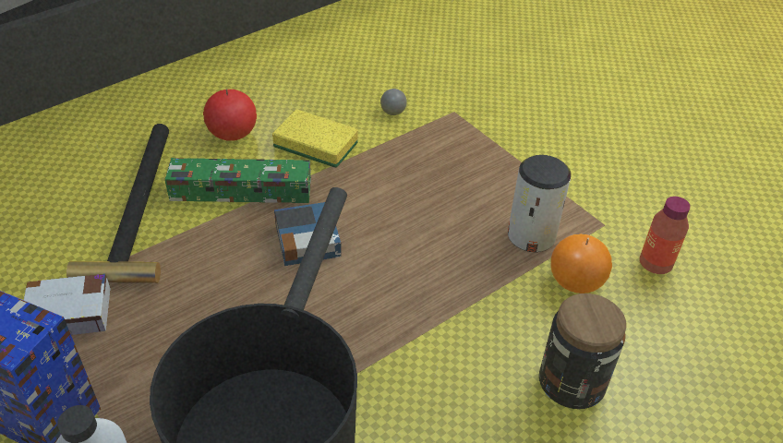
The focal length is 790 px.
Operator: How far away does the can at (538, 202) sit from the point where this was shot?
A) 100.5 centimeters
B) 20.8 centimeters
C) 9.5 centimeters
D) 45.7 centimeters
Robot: A
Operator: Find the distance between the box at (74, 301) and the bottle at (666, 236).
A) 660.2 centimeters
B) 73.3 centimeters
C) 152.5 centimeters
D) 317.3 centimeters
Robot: B
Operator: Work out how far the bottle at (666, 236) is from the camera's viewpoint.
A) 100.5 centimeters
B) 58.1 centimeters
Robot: A
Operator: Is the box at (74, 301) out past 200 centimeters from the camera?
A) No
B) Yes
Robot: A
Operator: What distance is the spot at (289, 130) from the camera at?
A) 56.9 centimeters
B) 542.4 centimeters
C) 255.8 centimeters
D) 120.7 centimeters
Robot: D
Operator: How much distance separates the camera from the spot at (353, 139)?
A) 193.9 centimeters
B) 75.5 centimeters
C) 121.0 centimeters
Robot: C
